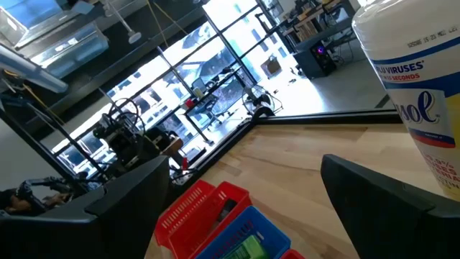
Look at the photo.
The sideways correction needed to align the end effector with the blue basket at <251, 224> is 2 cm right.
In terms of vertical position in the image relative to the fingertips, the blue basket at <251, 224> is further down.
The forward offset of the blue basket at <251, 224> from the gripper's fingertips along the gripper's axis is 18 cm.
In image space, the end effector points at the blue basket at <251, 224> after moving down.
